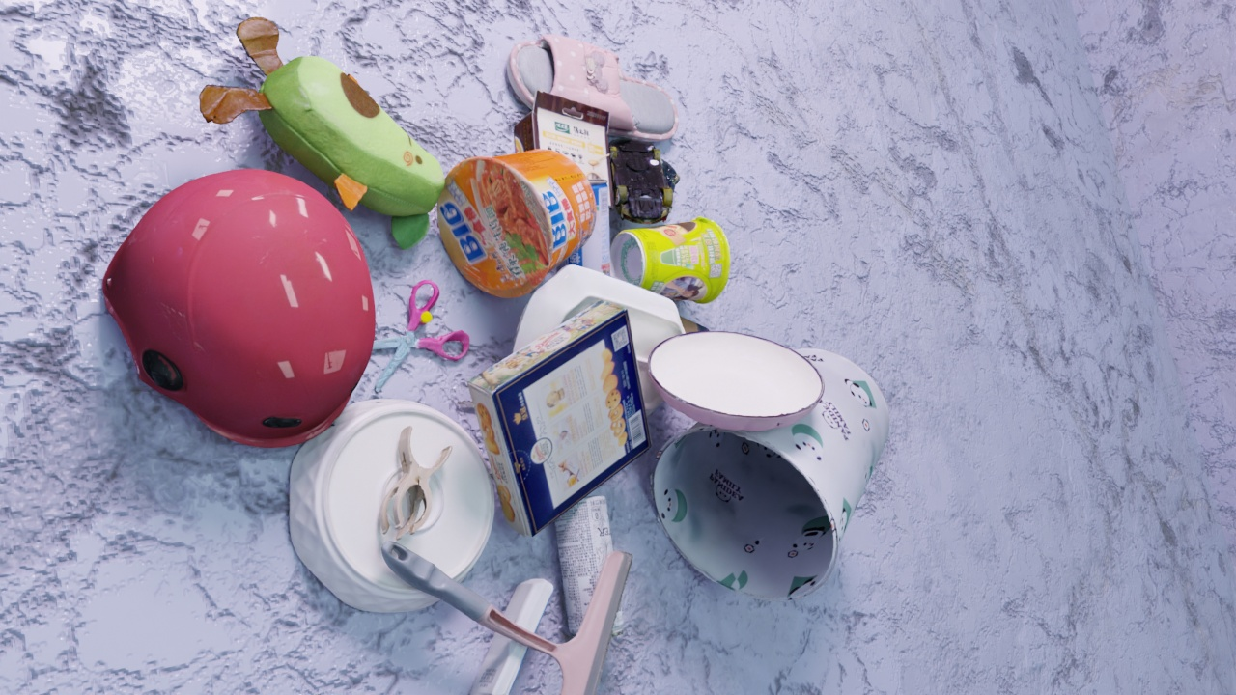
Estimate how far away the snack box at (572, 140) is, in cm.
106.6
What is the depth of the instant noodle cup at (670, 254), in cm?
110.0
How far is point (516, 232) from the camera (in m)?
0.89
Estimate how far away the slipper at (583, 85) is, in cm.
113.4
